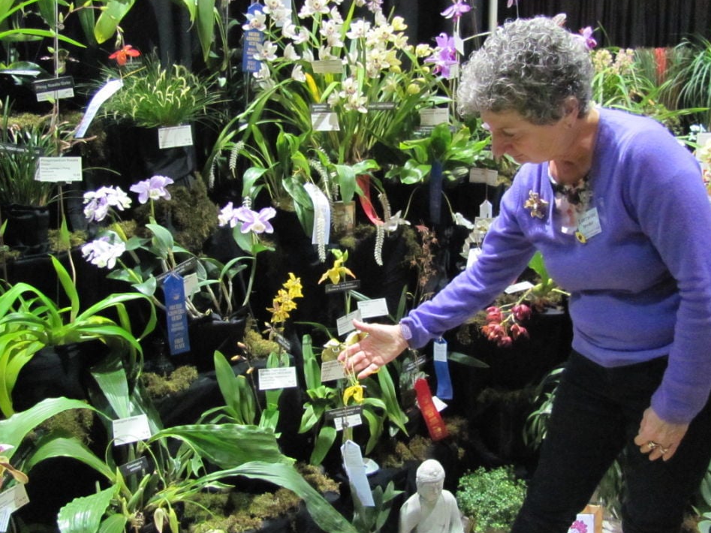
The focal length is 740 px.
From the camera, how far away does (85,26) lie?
2141 mm

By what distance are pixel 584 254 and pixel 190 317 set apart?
3.71 ft

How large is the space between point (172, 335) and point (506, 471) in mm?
1239

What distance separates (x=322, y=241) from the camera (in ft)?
6.99

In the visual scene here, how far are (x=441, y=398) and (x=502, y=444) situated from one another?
345mm

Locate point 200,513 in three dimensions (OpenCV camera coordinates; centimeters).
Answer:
(-39, 62, 186)

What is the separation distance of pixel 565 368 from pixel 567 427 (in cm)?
13

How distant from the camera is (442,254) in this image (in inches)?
105

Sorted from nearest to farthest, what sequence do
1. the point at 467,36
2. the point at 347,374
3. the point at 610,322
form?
the point at 610,322, the point at 347,374, the point at 467,36

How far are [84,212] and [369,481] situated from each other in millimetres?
1139

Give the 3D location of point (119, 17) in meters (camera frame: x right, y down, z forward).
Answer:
(-0.65, -0.69, 2.05)

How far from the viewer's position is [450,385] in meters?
2.43

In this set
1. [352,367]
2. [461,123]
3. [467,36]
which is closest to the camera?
[352,367]

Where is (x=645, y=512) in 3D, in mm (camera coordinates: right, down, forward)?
(569, 483, 1455)

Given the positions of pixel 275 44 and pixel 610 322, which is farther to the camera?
pixel 275 44

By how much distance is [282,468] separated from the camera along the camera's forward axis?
1.75 m

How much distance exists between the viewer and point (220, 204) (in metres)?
2.40

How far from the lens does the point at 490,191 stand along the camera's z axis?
2715 mm

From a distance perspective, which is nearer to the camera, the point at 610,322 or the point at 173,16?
the point at 610,322

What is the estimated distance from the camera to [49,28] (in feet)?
7.43

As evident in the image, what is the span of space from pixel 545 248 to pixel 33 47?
5.58 feet

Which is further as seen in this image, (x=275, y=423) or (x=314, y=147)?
(x=314, y=147)

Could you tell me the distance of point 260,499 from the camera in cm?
194
